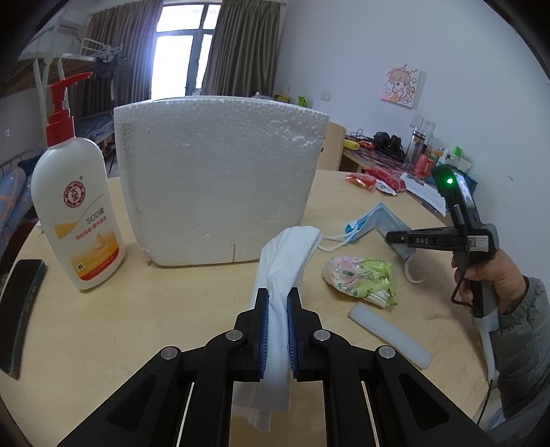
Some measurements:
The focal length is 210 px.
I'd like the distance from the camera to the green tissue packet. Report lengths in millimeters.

about 203 millimetres

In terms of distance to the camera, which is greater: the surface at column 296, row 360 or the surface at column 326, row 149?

the surface at column 326, row 149

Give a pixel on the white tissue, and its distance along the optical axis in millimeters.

column 285, row 261, 125 millimetres

